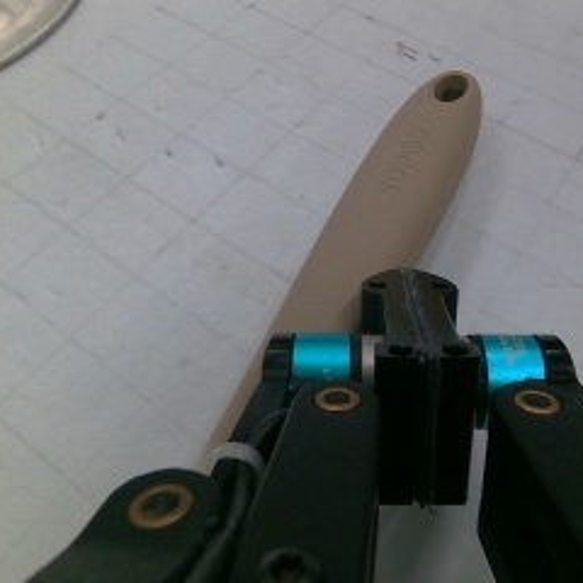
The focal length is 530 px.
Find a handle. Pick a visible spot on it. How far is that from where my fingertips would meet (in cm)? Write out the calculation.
Where the fingertips would meet: pixel (397, 326), depth ≈ 11.4 cm
Handle: pixel (397, 193), depth ≈ 10.5 cm
Forward = object depth - fingertip depth = 10.5 - 11.4 = -0.9 cm
Right of the fingertips ≈ -0.1 cm
Down from the fingertips ≈ -2.7 cm
Total distance = √(forward² + right² + down²) = √((-0.9)² + (-0.1)² + (-2.7)²) = 2.8 cm
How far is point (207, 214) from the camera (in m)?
0.131
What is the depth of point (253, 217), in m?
0.132
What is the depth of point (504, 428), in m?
0.065
